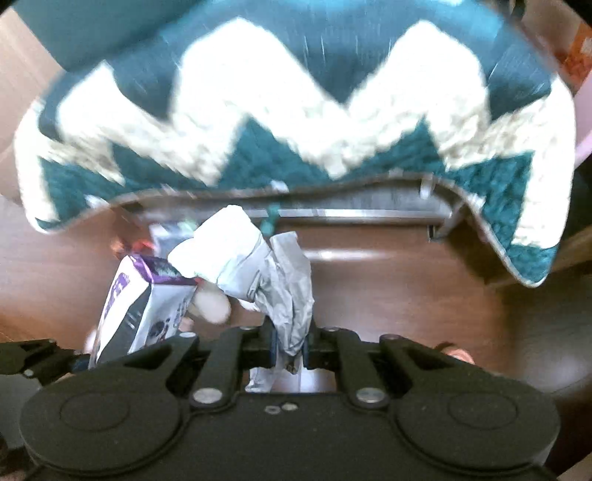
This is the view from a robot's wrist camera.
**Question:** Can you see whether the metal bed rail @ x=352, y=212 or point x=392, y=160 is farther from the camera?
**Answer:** the metal bed rail @ x=352, y=212

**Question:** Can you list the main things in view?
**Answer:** A black gripper, a crumpled wrapper, a purple and white box, a teal and white zigzag cover, a metal rail, and a brown floor

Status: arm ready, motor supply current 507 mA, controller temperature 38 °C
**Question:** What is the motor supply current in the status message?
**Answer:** 507 mA

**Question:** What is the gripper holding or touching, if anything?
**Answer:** It is holding a crumpled white and grey piece of thin material, like a wrapper or plastic bag.

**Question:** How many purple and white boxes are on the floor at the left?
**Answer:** One

